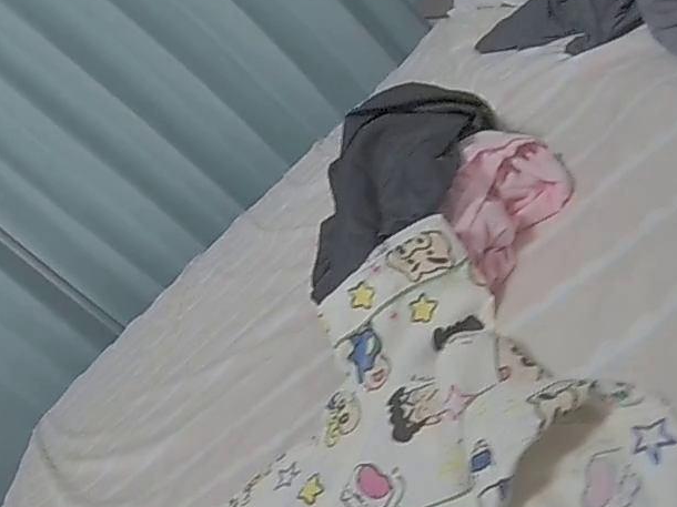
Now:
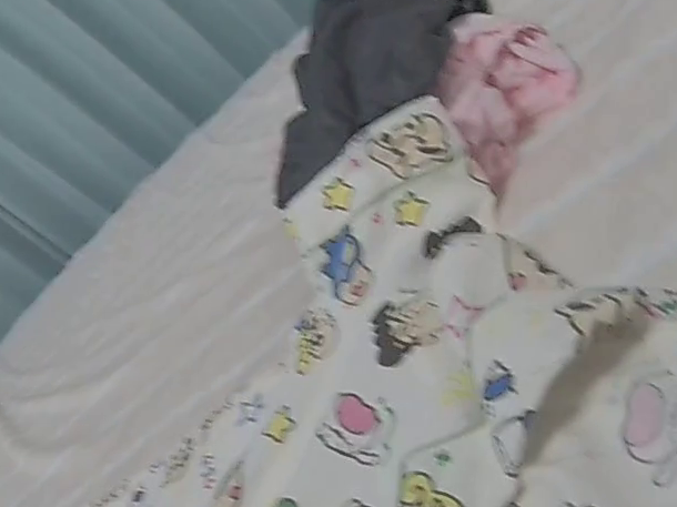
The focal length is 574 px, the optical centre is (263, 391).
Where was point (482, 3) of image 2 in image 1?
[490, 120]
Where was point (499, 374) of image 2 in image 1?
[482, 450]
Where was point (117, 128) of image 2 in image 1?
[164, 204]
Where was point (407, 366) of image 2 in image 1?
[415, 442]
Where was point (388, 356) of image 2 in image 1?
[401, 433]
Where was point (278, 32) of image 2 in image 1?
[319, 120]
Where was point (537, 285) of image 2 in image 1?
[519, 377]
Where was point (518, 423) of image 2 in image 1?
[496, 490]
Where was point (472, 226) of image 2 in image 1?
[473, 324]
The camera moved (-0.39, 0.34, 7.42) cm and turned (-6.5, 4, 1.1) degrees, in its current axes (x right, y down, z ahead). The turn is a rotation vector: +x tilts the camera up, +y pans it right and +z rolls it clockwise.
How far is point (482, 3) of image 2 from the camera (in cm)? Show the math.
In image 1: (490, 120)
Lens distortion: too large to triangulate
Depth ≈ 40.8 cm
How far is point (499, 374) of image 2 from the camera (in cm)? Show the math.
In image 1: (482, 450)
Lens distortion: too large to triangulate
Depth ≈ 24.9 cm
